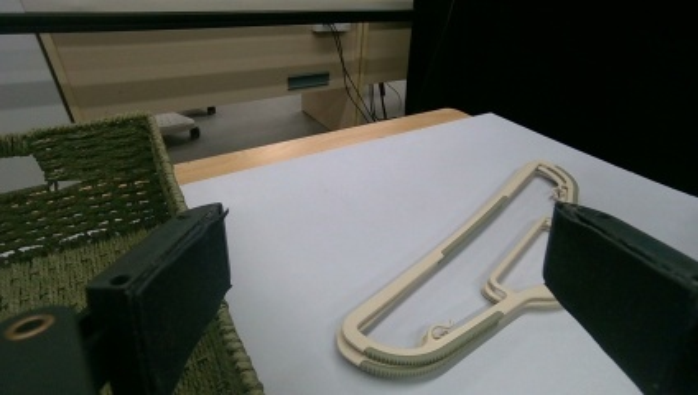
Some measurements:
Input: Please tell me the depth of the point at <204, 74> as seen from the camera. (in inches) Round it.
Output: Approximately 54 in.
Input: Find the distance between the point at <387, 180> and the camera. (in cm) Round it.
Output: That's 48 cm.
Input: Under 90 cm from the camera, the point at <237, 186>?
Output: yes
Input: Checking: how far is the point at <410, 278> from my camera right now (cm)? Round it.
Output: Roughly 33 cm.
